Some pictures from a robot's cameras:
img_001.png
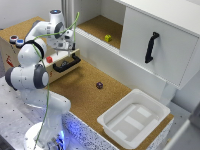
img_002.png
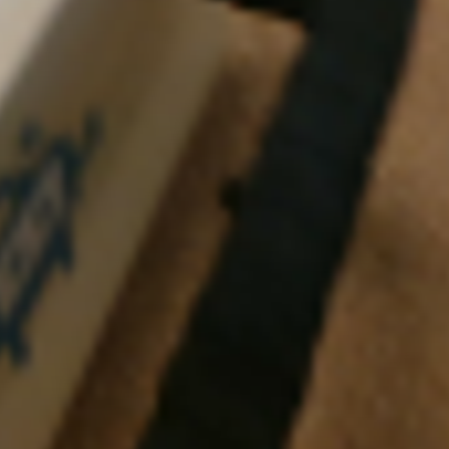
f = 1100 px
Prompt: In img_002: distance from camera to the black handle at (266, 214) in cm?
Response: 23.8 centimetres

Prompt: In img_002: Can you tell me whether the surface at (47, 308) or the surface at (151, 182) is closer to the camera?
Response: the surface at (47, 308)

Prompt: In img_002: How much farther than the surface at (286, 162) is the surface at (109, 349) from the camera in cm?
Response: 15.3 centimetres

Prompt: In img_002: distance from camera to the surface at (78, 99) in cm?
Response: 28.0 centimetres

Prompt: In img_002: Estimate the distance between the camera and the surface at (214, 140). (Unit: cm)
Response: 44.3 centimetres

